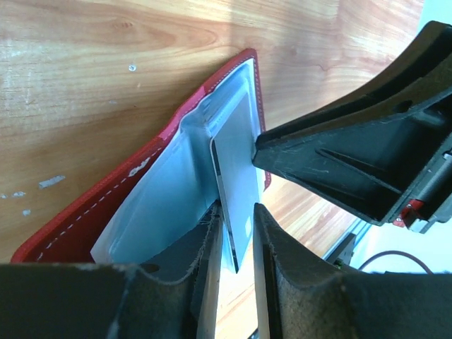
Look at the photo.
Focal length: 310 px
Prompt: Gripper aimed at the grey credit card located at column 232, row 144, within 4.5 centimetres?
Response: yep

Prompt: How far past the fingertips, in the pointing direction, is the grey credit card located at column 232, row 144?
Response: about 25 millimetres

